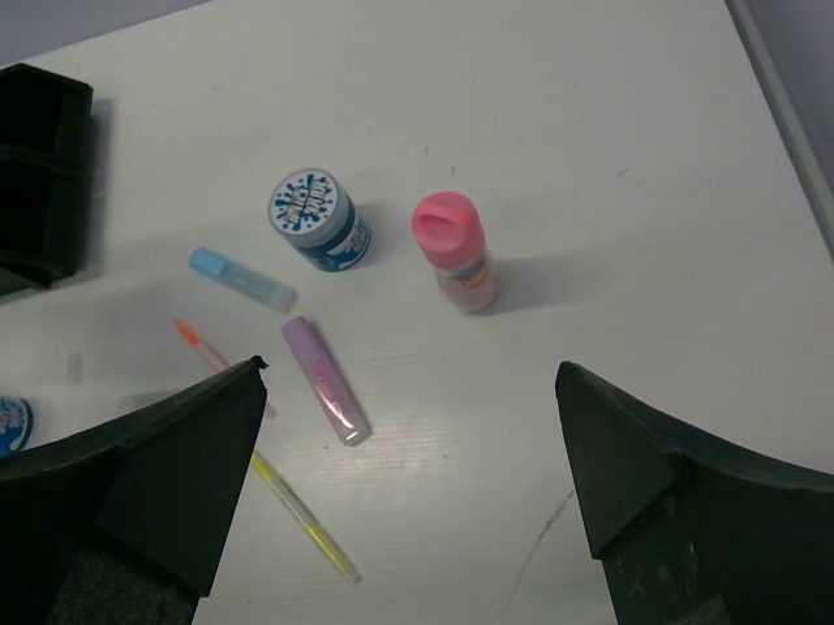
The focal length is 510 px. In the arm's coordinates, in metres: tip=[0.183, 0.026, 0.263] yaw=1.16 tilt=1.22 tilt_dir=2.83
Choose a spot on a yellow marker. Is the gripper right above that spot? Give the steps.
Yellow marker: pixel (322, 539)
Spot straight below the gripper: (507, 445)
Offset right in the image ≈ -0.143 m
Offset up in the image ≈ -0.069 m
Image right, in the arm's axes = (cos(yaw), sin(yaw)) = (cos(1.16), sin(1.16)) = (0.399, 0.917)
Image up, in the arm's axes = (-sin(yaw), cos(yaw)) = (-0.917, 0.399)
Move = offset right * image right + offset up * image up = -0.143 * (0.399, 0.917) + (-0.069) * (-0.917, 0.399) = (0.006, -0.159) m
Goal = tip + move = (0.183, 0.026) + (0.006, -0.159) = (0.189, -0.133) m
Distance to move = sqrt(0.006^2 + (-0.159)^2) = 0.159 m
Lined up (within 0.02 m)? 0.159 >= 0.02, so no
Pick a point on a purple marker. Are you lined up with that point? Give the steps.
Purple marker: pixel (329, 384)
Spot straight below the gripper: (507, 445)
Offset right in the image ≈ -0.139 m
Offset up in the image ≈ 0.047 m
Image right, in the arm's axes = (cos(yaw), sin(yaw)) = (cos(1.16), sin(1.16)) = (0.399, 0.917)
Image up, in the arm's axes = (-sin(yaw), cos(yaw)) = (-0.917, 0.399)
Move = offset right * image right + offset up * image up = -0.139 * (0.399, 0.917) + 0.047 * (-0.917, 0.399) = (-0.099, -0.109) m
Goal = tip + move = (0.183, 0.026) + (-0.099, -0.109) = (0.084, -0.083) m
Distance to move = sqrt((-0.099)^2 + (-0.109)^2) = 0.147 m
Lined up (within 0.02 m)? 0.147 >= 0.02, so no
